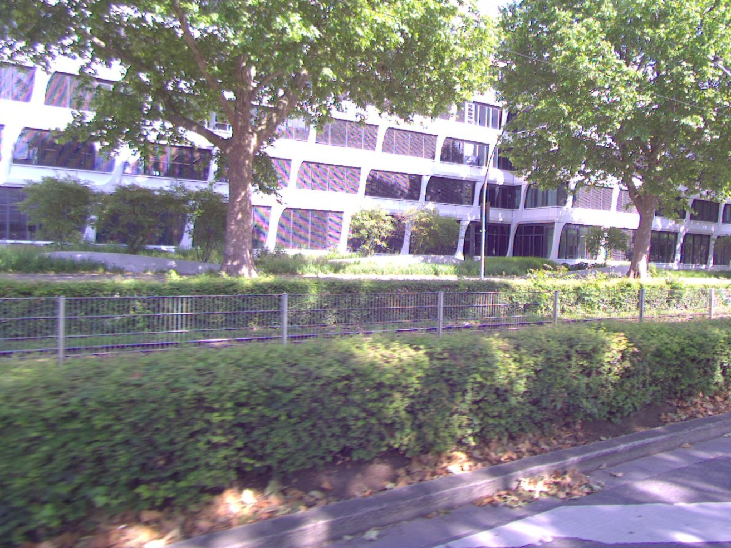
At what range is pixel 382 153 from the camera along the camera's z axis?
1776 inches

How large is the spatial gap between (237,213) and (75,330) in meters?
13.3

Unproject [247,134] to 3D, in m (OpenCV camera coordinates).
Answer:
(-4.54, -5.20, 21.63)

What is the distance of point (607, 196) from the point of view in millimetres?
49449

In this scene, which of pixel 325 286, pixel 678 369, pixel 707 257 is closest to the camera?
pixel 678 369

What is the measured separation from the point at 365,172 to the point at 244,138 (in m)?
23.9

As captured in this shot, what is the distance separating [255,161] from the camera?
22363 millimetres

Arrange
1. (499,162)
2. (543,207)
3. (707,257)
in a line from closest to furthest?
(543,207) → (499,162) → (707,257)

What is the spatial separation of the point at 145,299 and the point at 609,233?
38.2 meters

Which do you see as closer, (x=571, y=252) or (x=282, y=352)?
(x=282, y=352)

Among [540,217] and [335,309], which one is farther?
[540,217]

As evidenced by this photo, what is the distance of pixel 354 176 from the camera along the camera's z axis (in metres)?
44.2

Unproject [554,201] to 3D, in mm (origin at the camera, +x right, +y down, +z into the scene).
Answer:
(16444, -6048, 46300)

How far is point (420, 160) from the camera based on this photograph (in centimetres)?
4670

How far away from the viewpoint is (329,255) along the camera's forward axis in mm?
33391

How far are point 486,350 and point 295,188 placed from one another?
39137mm

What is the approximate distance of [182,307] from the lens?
9.92m

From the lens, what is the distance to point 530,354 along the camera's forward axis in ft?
13.8

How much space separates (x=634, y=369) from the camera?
4.78 meters

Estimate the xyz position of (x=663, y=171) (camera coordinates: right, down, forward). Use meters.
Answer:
(17.32, -5.76, 30.48)

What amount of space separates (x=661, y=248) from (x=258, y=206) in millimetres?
39909

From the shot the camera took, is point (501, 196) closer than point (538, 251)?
No

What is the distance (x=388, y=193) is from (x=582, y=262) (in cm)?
1714
